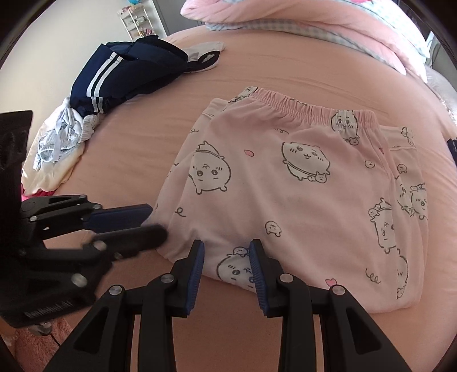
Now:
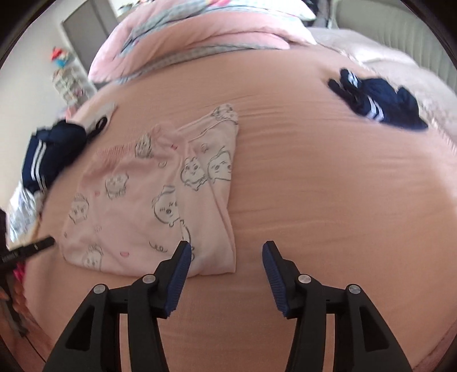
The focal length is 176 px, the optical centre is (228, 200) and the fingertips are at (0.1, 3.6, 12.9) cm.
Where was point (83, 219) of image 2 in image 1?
[218, 191]
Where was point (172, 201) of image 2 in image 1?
[388, 222]
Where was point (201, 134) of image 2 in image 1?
[393, 148]
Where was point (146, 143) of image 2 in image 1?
[353, 125]
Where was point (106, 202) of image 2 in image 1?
[284, 181]
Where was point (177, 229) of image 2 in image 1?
[394, 258]
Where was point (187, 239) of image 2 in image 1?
[404, 274]
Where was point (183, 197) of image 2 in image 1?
[402, 223]
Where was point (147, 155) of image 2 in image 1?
[347, 140]
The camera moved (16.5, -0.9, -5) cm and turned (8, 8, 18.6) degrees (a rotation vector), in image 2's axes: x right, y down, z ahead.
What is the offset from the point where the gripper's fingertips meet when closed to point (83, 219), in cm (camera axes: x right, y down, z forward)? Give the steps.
Same point in image 1: (218, 191)
Lens distortion: too large to triangulate
Depth ≈ 17.8 cm
Right of the camera ≈ -19.7 cm
Down from the camera ≈ 2.6 cm
From the fingertips = (right, down, depth) − fingertips = (-19.7, 2.6, 17.8) − (0.1, 3.6, 12.9) = (-19.8, -1.0, 4.9) cm
Would closing now pinch that exact spot? no
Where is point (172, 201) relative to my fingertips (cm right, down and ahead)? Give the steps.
Same point in image 1: (388, 222)
Lens distortion: too large to triangulate
Depth ≈ 15.6 cm
Right of the camera ≈ -5.1 cm
Down from the camera ≈ 0.2 cm
From the fingertips = (right, down, depth) − fingertips = (-5.1, 0.2, 15.6) − (0.1, 3.6, 12.9) = (-5.2, -3.4, 2.7) cm
Would closing now pinch that exact spot? no
